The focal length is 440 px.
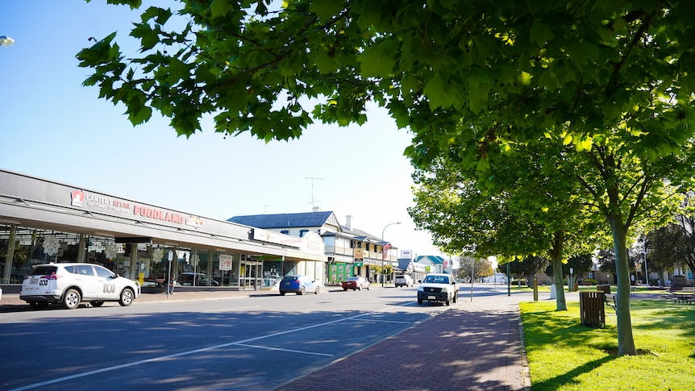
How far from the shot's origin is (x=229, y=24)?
3928 millimetres

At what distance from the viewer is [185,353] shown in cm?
865

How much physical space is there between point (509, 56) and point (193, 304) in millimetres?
21292

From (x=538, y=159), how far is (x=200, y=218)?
2426 centimetres

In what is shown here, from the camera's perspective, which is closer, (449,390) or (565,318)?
(449,390)

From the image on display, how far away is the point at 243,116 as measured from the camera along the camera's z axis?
4.56 metres

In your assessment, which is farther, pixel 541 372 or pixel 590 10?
pixel 541 372

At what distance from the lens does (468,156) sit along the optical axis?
6.33 metres

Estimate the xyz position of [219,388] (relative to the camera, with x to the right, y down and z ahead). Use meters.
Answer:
(-1.83, 2.76, 6.37)

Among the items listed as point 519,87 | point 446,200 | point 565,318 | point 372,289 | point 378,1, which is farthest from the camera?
point 372,289

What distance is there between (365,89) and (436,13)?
3.05 meters

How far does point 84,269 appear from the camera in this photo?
17188mm

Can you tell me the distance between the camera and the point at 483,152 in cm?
617

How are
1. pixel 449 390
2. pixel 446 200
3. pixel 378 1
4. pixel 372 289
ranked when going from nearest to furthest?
pixel 378 1 → pixel 449 390 → pixel 446 200 → pixel 372 289

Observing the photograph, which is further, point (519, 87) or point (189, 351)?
point (189, 351)

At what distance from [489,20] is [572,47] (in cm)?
56

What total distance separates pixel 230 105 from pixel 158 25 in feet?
2.75

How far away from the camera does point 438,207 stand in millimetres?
22125

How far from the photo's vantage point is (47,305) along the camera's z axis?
1711cm

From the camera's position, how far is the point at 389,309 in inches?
826

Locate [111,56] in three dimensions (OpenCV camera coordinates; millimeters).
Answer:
(-1943, -1149, 3660)

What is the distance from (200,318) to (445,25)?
1414 centimetres

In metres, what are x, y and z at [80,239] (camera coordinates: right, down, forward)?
(-14.69, 2.44, 24.42)
